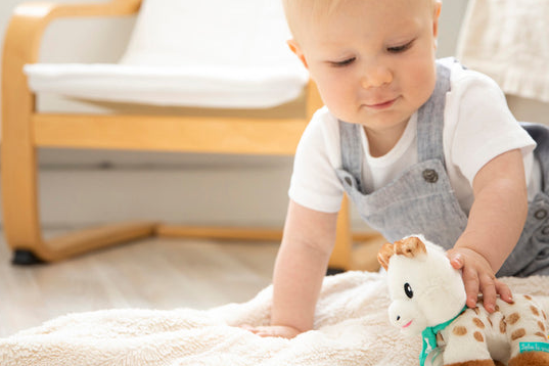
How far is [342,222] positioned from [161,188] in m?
0.85

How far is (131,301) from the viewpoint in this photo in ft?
4.75

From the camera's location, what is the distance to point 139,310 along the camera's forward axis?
1.03 m

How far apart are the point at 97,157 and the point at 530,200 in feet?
4.63

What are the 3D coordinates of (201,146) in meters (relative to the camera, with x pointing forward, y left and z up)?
(1.67, 0.13, 0.06)

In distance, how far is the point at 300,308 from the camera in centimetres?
108

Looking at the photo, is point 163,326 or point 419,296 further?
point 163,326

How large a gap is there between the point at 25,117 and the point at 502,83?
2.80ft

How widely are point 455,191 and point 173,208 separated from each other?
134 centimetres

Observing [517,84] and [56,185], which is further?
[56,185]

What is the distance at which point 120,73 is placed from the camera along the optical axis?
5.37ft

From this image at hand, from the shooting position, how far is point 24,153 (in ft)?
5.72

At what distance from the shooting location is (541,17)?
1.34 meters

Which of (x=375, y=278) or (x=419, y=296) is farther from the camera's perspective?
(x=375, y=278)

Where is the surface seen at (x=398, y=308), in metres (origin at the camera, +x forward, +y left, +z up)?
(0.83, -0.11, -0.11)

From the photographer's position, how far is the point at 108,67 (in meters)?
1.67

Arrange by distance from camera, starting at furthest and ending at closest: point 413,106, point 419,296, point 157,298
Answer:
1. point 157,298
2. point 413,106
3. point 419,296

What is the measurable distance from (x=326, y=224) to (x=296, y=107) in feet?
1.89

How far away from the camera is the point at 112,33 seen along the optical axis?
2295 mm

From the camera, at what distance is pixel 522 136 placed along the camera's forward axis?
39.7 inches

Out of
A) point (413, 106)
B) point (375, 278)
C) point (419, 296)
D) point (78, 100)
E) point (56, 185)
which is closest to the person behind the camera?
point (419, 296)

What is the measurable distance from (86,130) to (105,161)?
0.63 metres

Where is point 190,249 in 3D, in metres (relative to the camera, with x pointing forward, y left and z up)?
(1.95, 0.17, -0.14)
